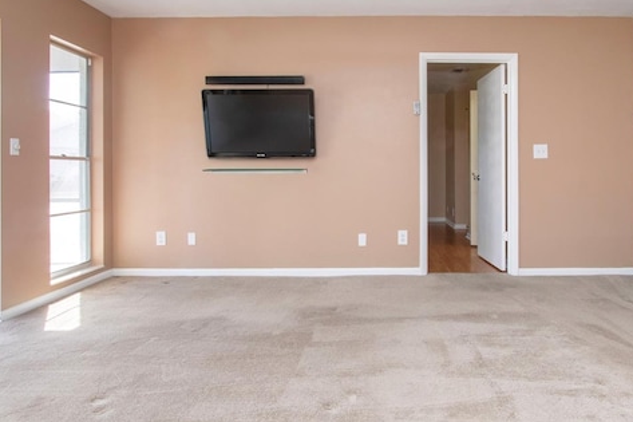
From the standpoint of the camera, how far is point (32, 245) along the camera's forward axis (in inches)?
123

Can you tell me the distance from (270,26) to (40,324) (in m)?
3.03

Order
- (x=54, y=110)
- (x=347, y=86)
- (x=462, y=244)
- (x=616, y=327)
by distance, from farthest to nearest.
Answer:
(x=462, y=244)
(x=347, y=86)
(x=54, y=110)
(x=616, y=327)

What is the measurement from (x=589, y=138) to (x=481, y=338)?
2679mm

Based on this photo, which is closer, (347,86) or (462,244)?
(347,86)

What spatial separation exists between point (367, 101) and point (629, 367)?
280cm

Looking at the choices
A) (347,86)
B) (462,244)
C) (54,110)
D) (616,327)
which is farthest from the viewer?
(462,244)

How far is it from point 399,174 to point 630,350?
2236 mm

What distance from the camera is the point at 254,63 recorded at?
4.09 meters

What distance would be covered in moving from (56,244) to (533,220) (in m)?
4.10

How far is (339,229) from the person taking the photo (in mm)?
4161

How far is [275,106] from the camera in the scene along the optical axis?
4.01m

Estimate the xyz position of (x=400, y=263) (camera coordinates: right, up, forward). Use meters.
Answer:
(0.77, -0.48, 4.18)

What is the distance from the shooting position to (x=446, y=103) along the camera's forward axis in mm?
8408

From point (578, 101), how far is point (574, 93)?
0.08 meters

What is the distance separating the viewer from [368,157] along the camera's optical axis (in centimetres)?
415

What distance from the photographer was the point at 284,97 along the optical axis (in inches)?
158

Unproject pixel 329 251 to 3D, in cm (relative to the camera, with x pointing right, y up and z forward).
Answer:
(12, -37, 417)

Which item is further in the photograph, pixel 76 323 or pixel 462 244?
pixel 462 244

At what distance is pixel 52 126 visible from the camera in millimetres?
3439

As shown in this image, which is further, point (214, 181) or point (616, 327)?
point (214, 181)

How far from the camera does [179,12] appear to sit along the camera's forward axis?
395cm

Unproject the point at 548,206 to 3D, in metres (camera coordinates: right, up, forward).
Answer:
(2.11, 0.04, 4.21)
